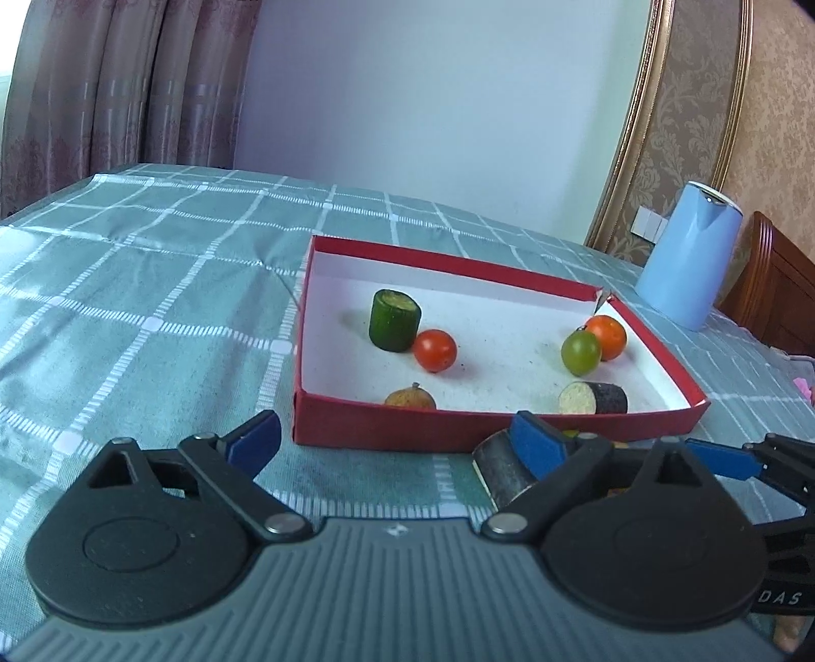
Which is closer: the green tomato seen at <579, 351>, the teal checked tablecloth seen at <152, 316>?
the teal checked tablecloth
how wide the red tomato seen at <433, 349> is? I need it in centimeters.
approximately 2.9cm
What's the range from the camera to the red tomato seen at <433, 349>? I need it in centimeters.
approximately 22.9cm
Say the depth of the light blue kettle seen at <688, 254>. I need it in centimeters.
approximately 47.2cm
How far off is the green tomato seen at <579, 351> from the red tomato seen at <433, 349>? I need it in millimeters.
approximately 124mm
